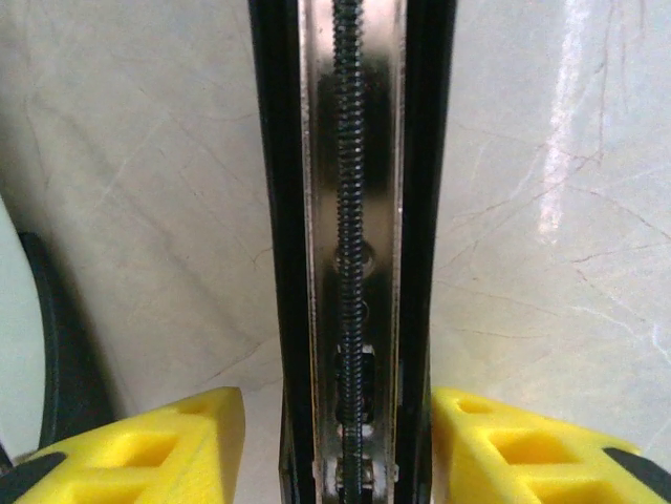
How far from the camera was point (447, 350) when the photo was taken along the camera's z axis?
0.297 feet

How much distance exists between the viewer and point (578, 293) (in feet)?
0.273

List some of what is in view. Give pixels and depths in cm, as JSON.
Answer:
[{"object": "stapler", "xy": [351, 210], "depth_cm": 5.5}]

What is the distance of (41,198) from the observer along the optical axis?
0.276ft

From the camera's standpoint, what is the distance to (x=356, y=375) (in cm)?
6.2

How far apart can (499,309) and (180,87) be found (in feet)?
0.250

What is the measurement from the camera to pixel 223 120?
0.076 meters

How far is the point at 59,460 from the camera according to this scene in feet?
0.200

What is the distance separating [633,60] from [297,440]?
0.278 feet

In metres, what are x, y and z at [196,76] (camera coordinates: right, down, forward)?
(-0.024, -0.032, 0.073)

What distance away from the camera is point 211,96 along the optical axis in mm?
74

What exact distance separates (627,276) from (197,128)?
8.9 cm

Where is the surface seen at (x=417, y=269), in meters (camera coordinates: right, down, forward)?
(0.013, 0.002, 0.060)

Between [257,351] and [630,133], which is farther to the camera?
[257,351]

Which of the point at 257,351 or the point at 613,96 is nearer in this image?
the point at 613,96

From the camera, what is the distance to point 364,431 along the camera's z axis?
67mm

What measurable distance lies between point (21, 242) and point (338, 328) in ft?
0.223
